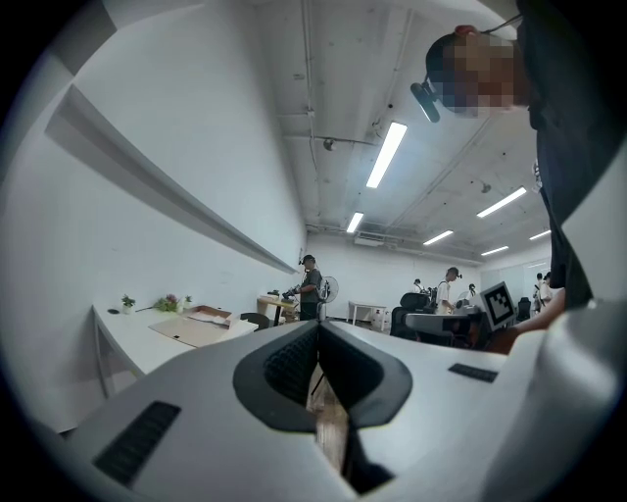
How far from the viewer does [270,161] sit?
1663 mm

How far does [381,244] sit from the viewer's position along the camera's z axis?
4755mm

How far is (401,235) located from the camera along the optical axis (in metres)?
4.666

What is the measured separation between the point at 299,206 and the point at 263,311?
2510 millimetres

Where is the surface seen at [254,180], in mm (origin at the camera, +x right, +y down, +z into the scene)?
(-660, -742, 1407)

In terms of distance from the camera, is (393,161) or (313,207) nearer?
(393,161)

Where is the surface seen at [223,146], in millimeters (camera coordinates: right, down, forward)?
(-697, -785, 864)

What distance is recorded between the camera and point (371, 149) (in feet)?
6.818

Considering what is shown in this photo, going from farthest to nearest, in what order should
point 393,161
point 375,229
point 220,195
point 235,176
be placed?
point 375,229 > point 393,161 > point 235,176 > point 220,195

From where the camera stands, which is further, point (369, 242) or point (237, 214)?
point (369, 242)

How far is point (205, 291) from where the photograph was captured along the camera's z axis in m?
1.111

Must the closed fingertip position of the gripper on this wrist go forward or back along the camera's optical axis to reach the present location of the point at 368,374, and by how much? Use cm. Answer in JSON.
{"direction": "back", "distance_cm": 5.4}

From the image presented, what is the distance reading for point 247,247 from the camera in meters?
1.792

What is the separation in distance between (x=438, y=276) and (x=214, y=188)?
6791 mm

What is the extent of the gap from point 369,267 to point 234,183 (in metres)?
4.781

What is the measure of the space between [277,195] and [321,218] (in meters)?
2.528

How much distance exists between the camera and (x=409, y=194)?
2.944m

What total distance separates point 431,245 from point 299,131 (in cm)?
565.5

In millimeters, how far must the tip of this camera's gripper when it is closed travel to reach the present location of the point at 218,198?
1225

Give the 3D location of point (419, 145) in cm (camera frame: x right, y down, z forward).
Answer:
(162.7, -167.1, 176.1)

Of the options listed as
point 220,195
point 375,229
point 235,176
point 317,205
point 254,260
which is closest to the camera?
point 220,195

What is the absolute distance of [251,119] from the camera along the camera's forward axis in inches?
41.25

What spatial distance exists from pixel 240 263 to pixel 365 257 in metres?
4.307

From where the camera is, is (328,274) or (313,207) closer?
(313,207)

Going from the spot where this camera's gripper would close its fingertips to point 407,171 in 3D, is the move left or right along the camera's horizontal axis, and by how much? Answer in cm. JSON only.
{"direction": "right", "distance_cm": 169.8}

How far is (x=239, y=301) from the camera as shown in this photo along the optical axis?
1.712m

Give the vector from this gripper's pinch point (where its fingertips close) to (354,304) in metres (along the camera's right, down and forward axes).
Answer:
(1.093, 1.525, 4.047)
